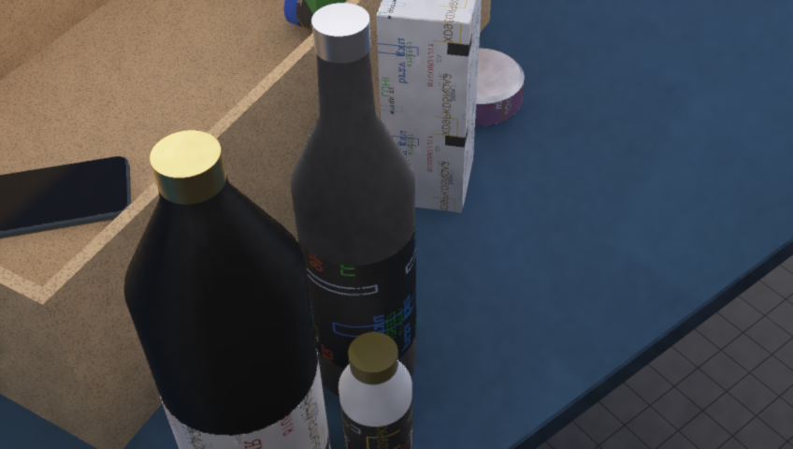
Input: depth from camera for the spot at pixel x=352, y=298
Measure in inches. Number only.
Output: 23.2
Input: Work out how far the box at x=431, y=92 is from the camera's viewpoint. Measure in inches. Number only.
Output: 28.2
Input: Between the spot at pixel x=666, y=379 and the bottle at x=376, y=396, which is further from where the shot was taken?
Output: spot at pixel x=666, y=379
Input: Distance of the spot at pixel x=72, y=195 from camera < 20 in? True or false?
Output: False.
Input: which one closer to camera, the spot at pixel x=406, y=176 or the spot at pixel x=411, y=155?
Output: spot at pixel x=406, y=176
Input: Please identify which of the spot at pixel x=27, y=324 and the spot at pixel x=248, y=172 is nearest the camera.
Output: spot at pixel x=27, y=324
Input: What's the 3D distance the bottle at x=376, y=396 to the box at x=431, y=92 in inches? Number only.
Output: 10.1
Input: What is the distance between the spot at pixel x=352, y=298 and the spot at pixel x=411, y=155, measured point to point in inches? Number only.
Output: 8.3
